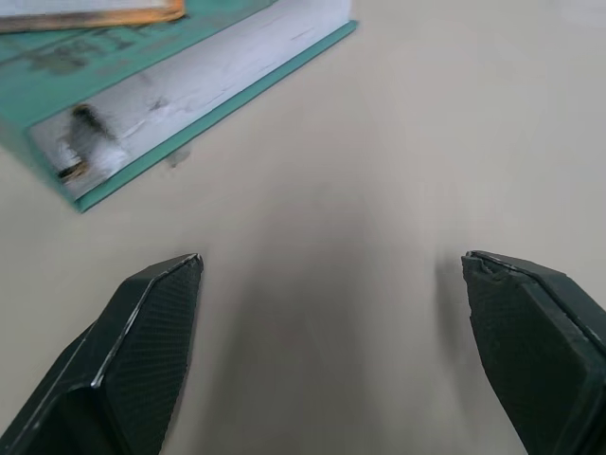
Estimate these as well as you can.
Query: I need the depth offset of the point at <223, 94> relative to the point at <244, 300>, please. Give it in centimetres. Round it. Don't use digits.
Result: Five centimetres.
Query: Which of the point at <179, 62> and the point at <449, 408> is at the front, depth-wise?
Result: The point at <449, 408>.
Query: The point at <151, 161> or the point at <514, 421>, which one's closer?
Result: The point at <514, 421>.
